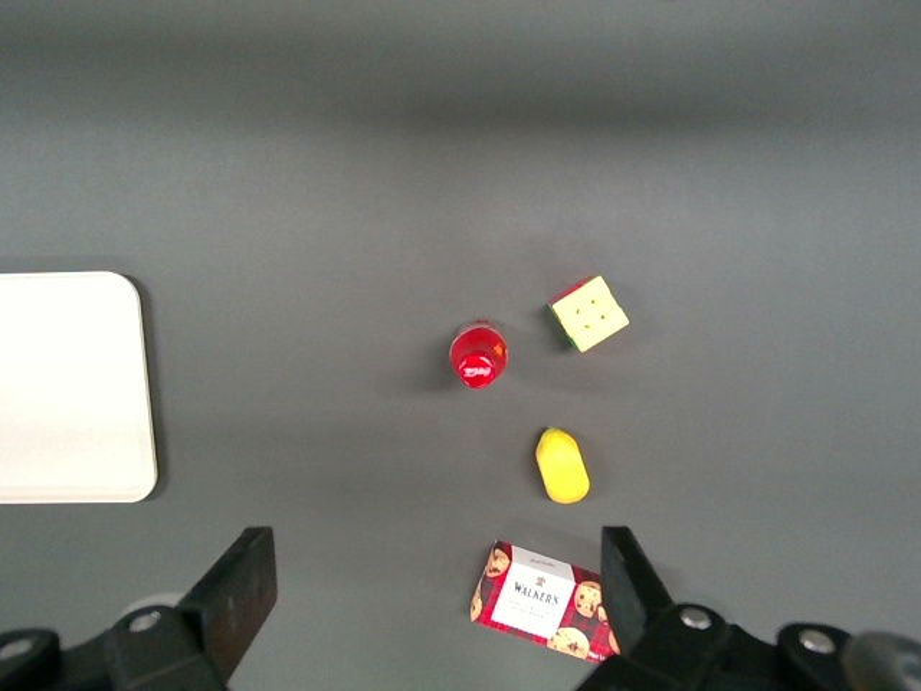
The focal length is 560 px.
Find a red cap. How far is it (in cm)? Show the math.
Location: (478, 373)
Edge pixels: (464, 356), (490, 382)
Apparent span = √((490 − 464)² + (382 − 356)²) = 37 px
True span ≈ 2.9 cm
Distance from the camera = focal length × true span / apparent span = 560 × 2.9 / 37 = 43.9 cm
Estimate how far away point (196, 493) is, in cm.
64.8
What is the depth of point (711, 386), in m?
0.614
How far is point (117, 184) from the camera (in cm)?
60.5
